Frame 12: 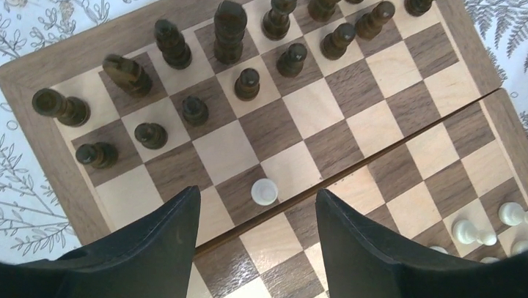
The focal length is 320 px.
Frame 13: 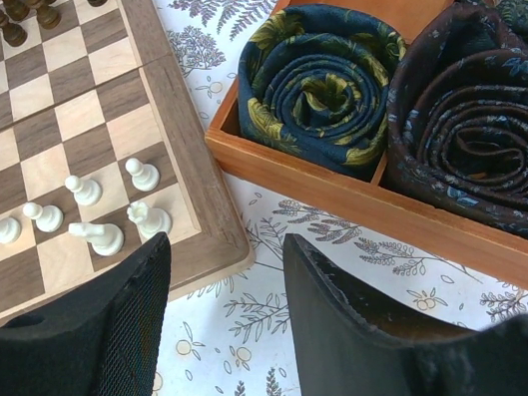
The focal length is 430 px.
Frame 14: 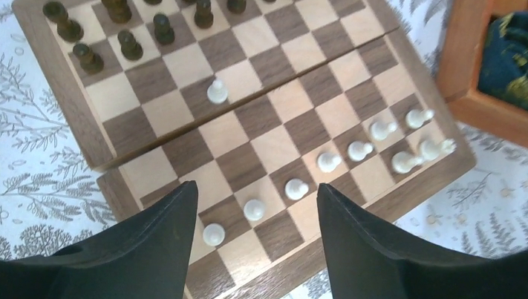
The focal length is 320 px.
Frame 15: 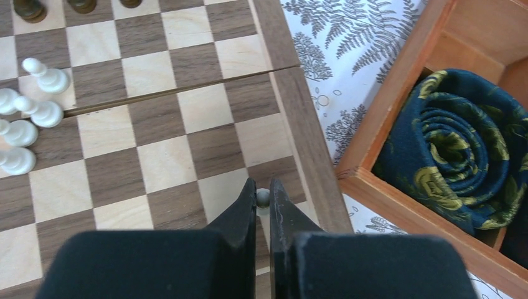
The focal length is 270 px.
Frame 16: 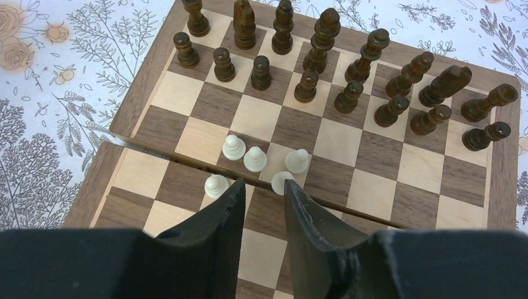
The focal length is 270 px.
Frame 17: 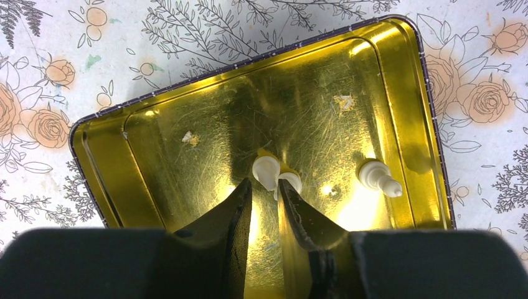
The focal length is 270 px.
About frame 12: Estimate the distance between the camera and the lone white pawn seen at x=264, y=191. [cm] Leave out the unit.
18.7
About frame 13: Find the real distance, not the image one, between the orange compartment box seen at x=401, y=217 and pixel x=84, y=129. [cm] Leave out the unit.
19.3
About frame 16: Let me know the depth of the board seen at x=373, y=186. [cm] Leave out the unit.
18.4
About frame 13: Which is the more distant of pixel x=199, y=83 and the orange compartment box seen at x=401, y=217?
pixel x=199, y=83
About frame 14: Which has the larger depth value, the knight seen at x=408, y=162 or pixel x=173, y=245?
knight seen at x=408, y=162
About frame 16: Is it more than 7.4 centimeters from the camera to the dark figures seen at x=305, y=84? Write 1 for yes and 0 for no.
1
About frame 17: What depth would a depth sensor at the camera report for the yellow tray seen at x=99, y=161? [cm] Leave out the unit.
14.6
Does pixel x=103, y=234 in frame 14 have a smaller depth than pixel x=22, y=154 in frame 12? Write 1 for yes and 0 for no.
1
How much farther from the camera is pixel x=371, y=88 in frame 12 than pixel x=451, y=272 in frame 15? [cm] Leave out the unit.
17.4
